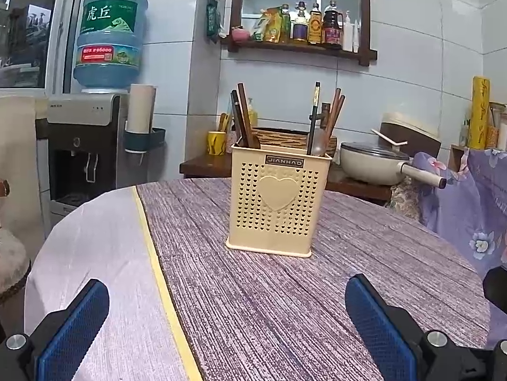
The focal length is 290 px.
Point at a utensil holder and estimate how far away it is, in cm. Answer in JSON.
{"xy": [277, 185], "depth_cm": 40.3}
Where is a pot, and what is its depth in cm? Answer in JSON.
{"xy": [369, 164], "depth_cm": 93.0}
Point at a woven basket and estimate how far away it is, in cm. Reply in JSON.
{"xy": [282, 137], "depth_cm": 101.2}
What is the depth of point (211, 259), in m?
0.403
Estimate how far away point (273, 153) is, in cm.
39.2
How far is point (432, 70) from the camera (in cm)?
113.8
